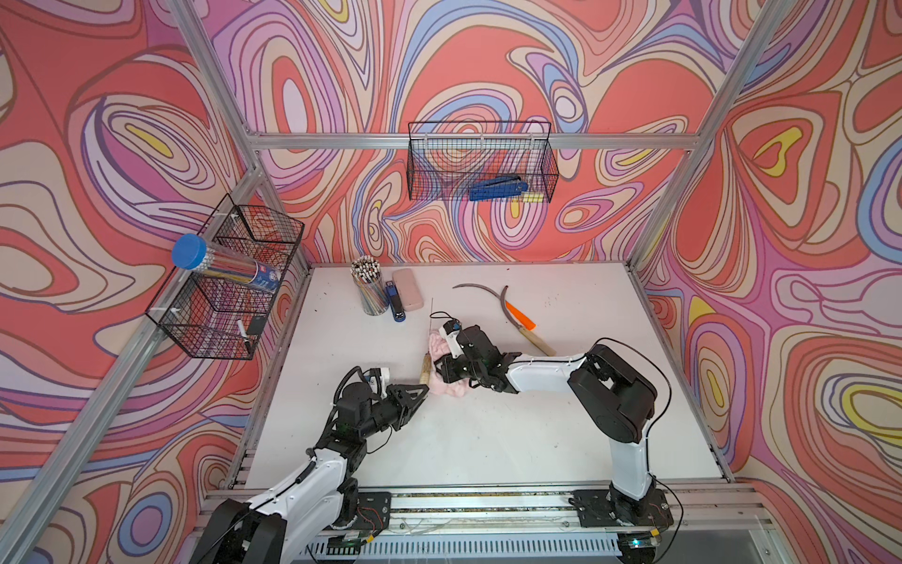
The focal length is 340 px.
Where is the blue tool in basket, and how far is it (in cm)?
(513, 186), 87.4 cm
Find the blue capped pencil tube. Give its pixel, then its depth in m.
(191, 251), 0.634 m
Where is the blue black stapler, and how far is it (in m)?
(394, 299), 1.079 m
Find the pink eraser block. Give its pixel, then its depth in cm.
(409, 288), 112.4 cm
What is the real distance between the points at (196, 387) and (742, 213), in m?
1.29
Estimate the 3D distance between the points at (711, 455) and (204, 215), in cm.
129.3
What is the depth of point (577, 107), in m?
0.88
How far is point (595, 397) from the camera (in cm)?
50.8
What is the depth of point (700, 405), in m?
0.95
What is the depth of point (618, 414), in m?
0.50
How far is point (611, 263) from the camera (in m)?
1.26
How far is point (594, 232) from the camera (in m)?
1.18
